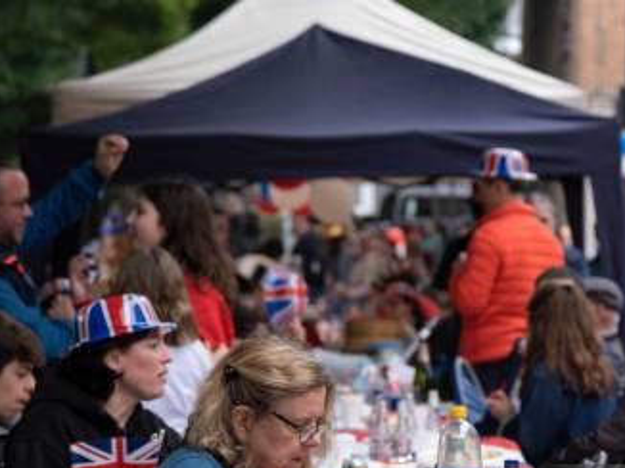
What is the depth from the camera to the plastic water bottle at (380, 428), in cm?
927.3
